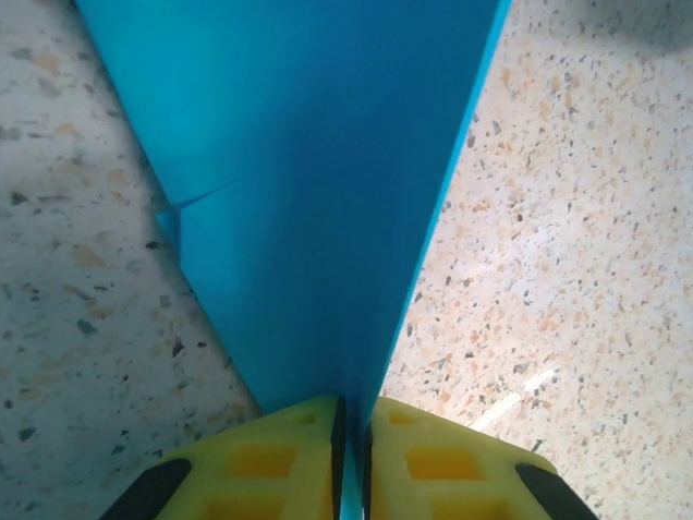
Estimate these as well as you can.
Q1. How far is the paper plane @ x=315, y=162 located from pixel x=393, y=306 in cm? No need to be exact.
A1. 3 centimeters

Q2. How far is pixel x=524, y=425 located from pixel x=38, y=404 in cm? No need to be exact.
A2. 12 centimeters

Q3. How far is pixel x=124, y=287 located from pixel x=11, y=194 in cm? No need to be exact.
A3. 2 centimeters

